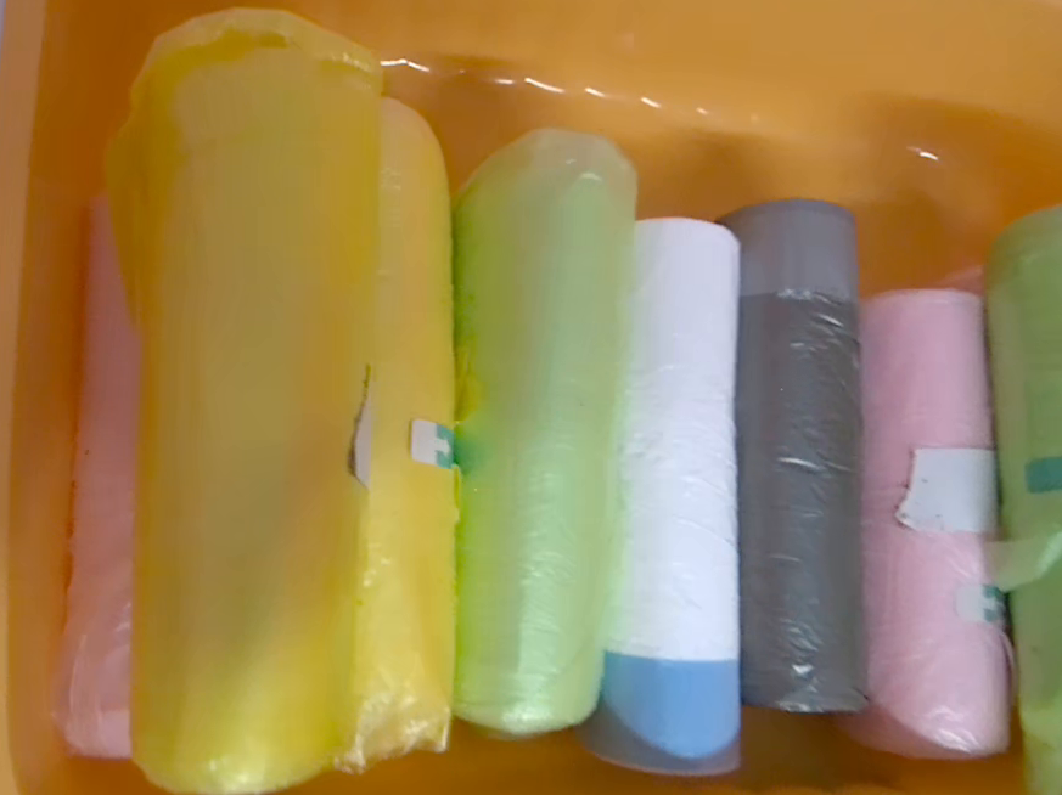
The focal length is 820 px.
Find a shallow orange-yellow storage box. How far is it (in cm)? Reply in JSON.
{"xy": [784, 51], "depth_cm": 27.0}
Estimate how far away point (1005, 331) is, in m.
0.245
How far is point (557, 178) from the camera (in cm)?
21.7
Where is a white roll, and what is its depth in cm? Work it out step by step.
Pixel: (662, 725)
Opposite edges: (658, 771), (691, 219)
Apparent size = sqrt((691 - 658)^2 + (771 - 219)^2) = 553 px
Physical size ≈ 14.4 cm
Depth = focal length * physical size / apparent size = 820 * 14.4 / 553 = 21.4 cm
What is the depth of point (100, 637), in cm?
17.7
